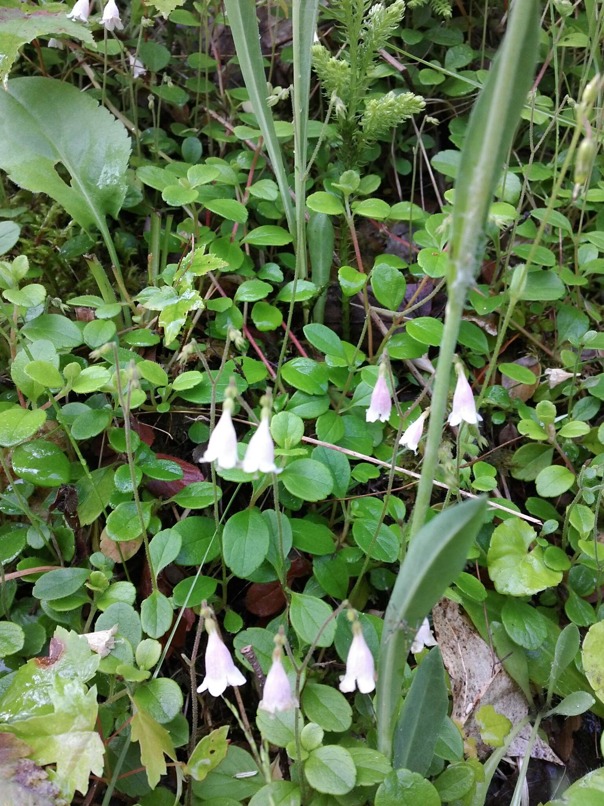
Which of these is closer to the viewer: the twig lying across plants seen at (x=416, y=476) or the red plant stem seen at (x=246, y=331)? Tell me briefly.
the twig lying across plants
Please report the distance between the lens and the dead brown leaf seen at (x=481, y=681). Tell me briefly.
Roughly 18.6 cm.
